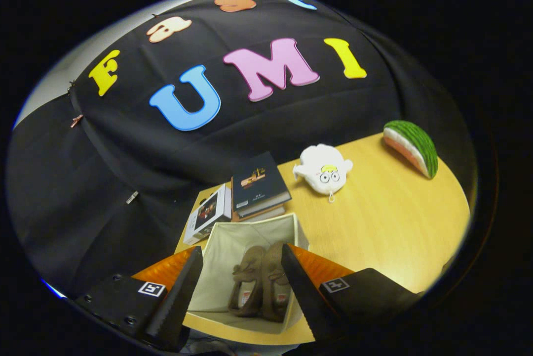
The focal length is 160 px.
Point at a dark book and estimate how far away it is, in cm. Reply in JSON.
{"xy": [259, 187], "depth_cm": 48.4}
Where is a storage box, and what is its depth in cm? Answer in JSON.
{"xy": [235, 236], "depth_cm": 38.2}
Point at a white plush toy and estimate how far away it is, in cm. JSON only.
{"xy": [323, 168], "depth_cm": 43.4}
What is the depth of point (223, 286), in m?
0.311
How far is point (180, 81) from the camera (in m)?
0.547
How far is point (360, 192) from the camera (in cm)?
40.3
